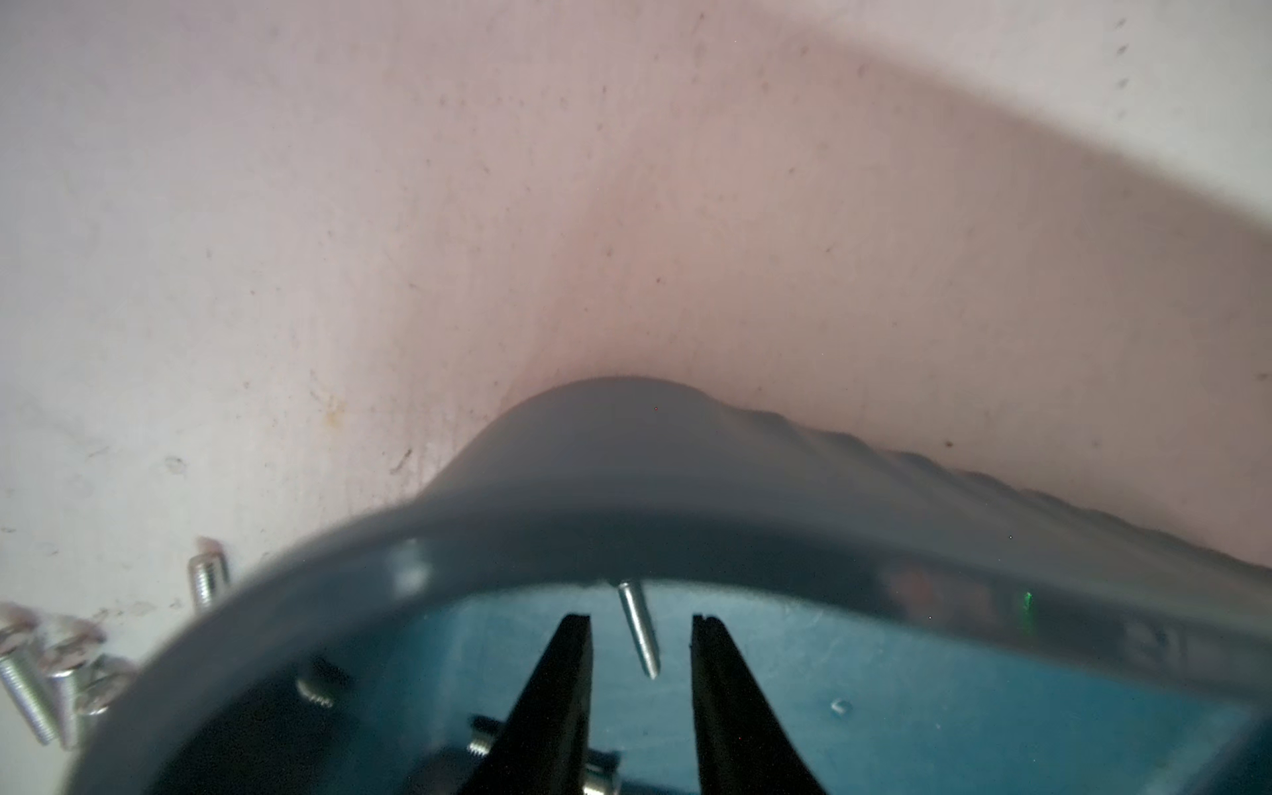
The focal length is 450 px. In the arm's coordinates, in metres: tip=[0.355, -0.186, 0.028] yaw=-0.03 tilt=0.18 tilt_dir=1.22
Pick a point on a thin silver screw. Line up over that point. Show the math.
Thin silver screw: at (638, 631)
Spot straight below the gripper: (633, 589)
Offset right in the image: about 0.001 m
Offset up in the image: about -0.012 m
Image right, in the arm's axes = (cos(yaw), sin(yaw)) = (cos(-0.03), sin(-0.03)) = (1.000, -0.030)
Image up, in the arm's axes = (-sin(yaw), cos(yaw)) = (0.030, 1.000)
Move = offset right * image right + offset up * image up = 0.001 * (1.000, -0.030) + (-0.012) * (0.030, 1.000) = (0.001, -0.012) m
New position = tip + move = (0.355, -0.186) + (0.001, -0.012) = (0.356, -0.198) m
Distance to move = sqrt(0.001^2 + (-0.012)^2) = 0.012 m
Lined up to begin with (within 0.02 m)? 0.012 < 0.02, so yes
